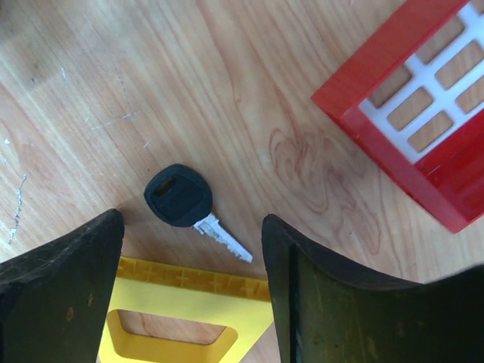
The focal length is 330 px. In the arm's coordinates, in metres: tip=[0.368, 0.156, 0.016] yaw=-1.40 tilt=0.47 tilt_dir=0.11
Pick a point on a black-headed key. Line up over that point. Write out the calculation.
Black-headed key: at (179, 200)
Where the gripper would land: (191, 218)
Gap right in the picture ~ -0.004 m
Gap up in the picture ~ 0.012 m
Picture right, in the arm's axes = (cos(yaw), sin(yaw)) = (cos(-1.40), sin(-1.40)) = (0.170, -0.985)
Picture up, in the arm's axes = (-sin(yaw), cos(yaw)) = (0.985, 0.170)
Move = gap right * picture right + gap up * picture up = -0.004 * (0.170, -0.985) + 0.012 * (0.985, 0.170) = (0.011, 0.006) m
Goal = tip + move = (0.368, 0.156) + (0.011, 0.006) = (0.379, 0.162) m
Length of the move = sqrt(0.011**2 + 0.006**2) = 0.013 m
Already lined up (within 0.02 m)? 0.013 < 0.02, so yes
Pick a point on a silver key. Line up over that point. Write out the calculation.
Silver key: at (208, 226)
Where the gripper would land: (191, 218)
Gap right in the picture ~ 0.008 m
Gap up in the picture ~ -0.003 m
Picture right, in the arm's axes = (cos(yaw), sin(yaw)) = (cos(-1.40), sin(-1.40)) = (0.170, -0.985)
Picture up, in the arm's axes = (-sin(yaw), cos(yaw)) = (0.985, 0.170)
Move = gap right * picture right + gap up * picture up = 0.008 * (0.170, -0.985) + (-0.003) * (0.985, 0.170) = (-0.002, -0.008) m
Goal = tip + move = (0.368, 0.156) + (-0.002, -0.008) = (0.366, 0.148) m
Length of the move = sqrt((-0.002)**2 + (-0.008)**2) = 0.008 m
Already lined up (within 0.02 m)? 0.008 < 0.02, so yes
